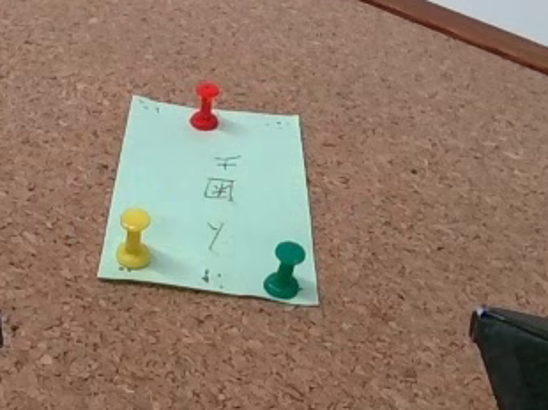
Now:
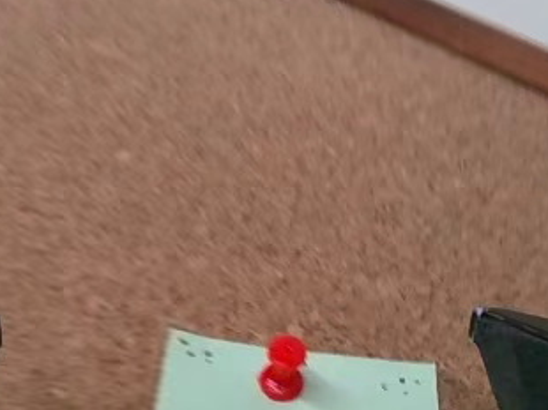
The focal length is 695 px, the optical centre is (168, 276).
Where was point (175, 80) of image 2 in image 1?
out of view
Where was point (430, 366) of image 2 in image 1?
[296, 117]
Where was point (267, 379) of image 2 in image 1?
[195, 119]
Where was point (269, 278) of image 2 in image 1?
[194, 79]
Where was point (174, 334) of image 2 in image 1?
[134, 97]
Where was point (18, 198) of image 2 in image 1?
[22, 36]
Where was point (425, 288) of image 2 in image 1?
[293, 87]
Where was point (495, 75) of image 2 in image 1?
out of view
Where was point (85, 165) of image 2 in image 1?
[67, 23]
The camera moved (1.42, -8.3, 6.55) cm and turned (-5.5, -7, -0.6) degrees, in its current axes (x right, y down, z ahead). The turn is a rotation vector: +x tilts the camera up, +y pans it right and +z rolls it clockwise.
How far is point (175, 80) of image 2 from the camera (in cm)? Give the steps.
Match in image 1: out of view, so can't triangulate
Estimated depth ≈ 18.4 cm
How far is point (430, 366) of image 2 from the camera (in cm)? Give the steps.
Match in image 1: (296, 117)
Lens distortion: small
Without the rotation = (296, 117) rotated by (5.5, 7, 0.6) degrees = (393, 41)
Parallax in y = 41 - 366 = -325 px
Pixels from centre = 41 - 276 = -235 px
Depth = (focal length · move down - pixels from centre · move ahead) / parallax = (695 · (-8.3) - (-235) · 6.55) / (-325) = (-5768.5 - (-1539.25)) / (-325) = -4229.25 / (-325) = 13.0 cm
